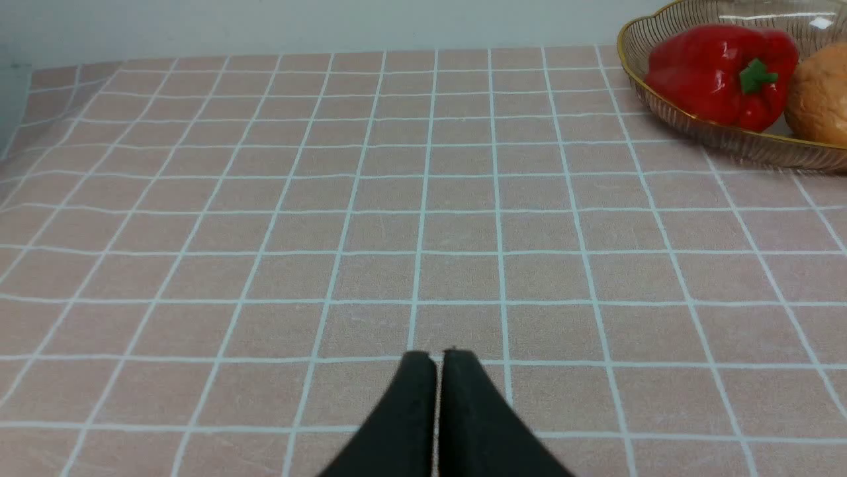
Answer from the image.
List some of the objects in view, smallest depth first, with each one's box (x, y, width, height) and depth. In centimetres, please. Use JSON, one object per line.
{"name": "red bell pepper", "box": [645, 24, 154, 108], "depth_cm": 37.5}
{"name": "brown bread roll", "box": [784, 42, 63, 104], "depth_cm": 38.0}

